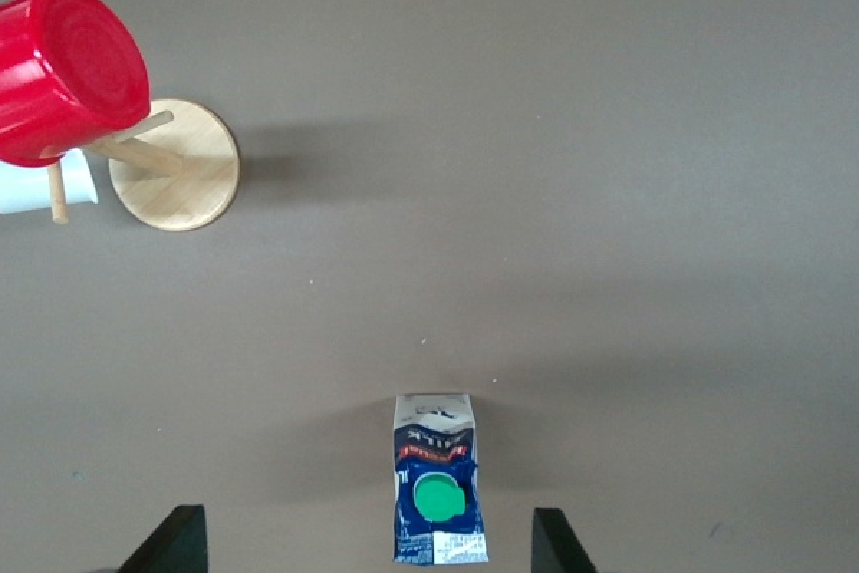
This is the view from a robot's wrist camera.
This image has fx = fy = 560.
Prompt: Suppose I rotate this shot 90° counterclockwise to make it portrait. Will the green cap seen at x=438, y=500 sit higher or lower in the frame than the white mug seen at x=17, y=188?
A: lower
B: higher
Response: B

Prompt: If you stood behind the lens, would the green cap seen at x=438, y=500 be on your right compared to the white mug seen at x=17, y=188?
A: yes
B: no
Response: A

